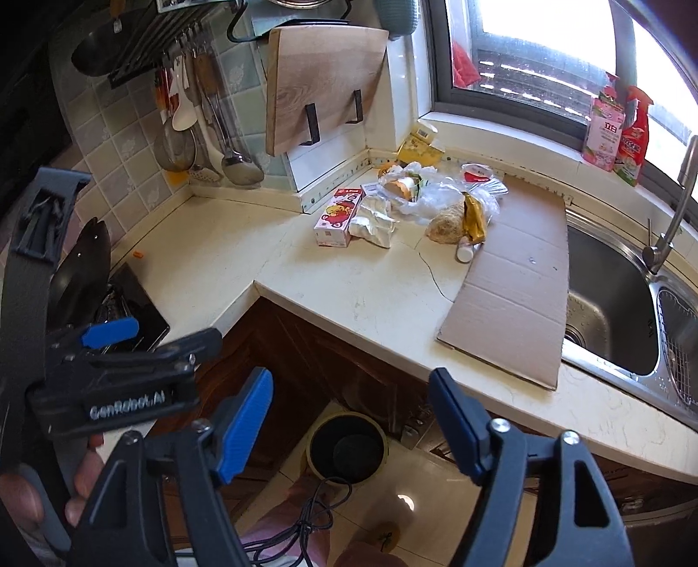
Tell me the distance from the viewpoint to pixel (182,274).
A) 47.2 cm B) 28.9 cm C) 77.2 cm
A
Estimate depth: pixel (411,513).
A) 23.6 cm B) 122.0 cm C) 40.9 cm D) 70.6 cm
D
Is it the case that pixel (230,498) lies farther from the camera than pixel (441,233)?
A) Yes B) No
A
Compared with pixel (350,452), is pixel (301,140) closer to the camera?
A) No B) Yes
B
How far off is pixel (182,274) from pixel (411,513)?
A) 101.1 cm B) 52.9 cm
A
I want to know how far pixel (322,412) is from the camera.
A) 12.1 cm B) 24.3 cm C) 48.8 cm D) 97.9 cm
D
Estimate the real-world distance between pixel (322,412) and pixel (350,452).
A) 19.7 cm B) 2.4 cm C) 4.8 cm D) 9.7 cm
A
